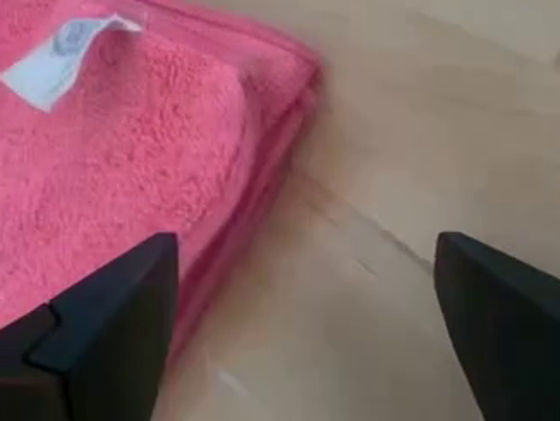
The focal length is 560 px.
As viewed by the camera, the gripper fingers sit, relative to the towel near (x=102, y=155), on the right.
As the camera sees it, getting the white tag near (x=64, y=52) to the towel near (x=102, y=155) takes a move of 1 centimeter to the right, 3 centimeters down and 1 centimeter back.
